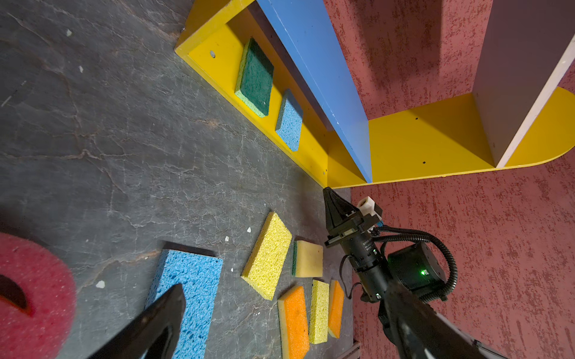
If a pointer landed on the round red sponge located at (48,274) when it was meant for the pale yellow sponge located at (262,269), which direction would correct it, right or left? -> Right
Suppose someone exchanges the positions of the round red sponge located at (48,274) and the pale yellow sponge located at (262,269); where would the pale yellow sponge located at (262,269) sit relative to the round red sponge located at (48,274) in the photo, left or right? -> Left
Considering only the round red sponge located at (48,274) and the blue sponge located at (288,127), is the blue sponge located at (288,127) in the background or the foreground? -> The background
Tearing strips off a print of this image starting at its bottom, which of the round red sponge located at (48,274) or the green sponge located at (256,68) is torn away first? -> The round red sponge
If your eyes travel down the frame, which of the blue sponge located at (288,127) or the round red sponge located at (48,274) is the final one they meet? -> The round red sponge
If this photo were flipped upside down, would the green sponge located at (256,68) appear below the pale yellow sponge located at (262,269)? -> Yes
